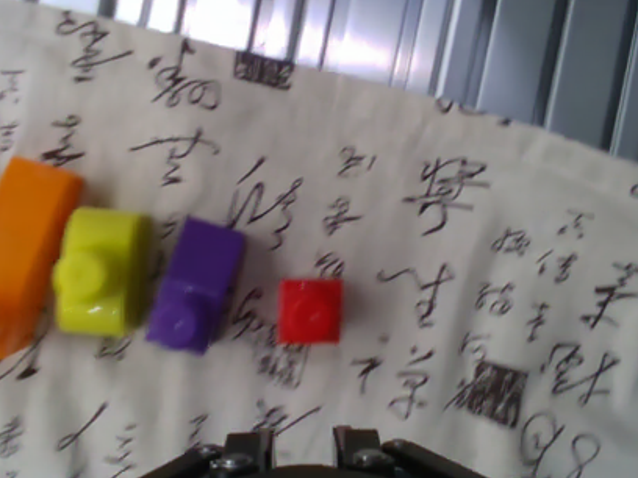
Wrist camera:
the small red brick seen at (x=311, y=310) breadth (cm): 3
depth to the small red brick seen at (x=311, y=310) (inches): 13
